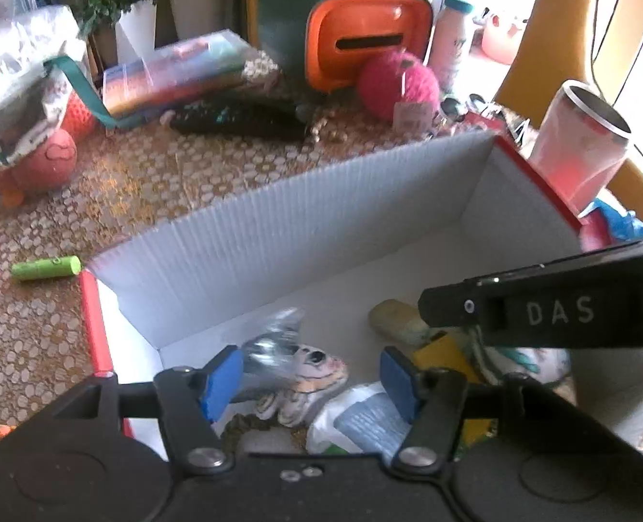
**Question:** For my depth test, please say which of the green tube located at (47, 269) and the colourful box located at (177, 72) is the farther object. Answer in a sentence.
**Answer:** For the green tube located at (47, 269) versus the colourful box located at (177, 72), the deeper object is the colourful box.

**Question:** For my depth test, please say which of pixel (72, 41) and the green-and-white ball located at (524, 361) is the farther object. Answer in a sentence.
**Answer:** For pixel (72, 41) versus the green-and-white ball located at (524, 361), the deeper object is pixel (72, 41).

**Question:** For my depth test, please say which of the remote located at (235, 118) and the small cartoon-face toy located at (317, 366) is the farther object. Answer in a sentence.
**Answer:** For the remote located at (235, 118) versus the small cartoon-face toy located at (317, 366), the deeper object is the remote.

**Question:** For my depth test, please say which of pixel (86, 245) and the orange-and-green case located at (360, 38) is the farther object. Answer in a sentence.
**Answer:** For pixel (86, 245) versus the orange-and-green case located at (360, 38), the deeper object is the orange-and-green case located at (360, 38).

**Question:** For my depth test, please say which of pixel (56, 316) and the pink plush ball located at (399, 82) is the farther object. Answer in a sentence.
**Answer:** For pixel (56, 316) versus the pink plush ball located at (399, 82), the deeper object is the pink plush ball located at (399, 82).

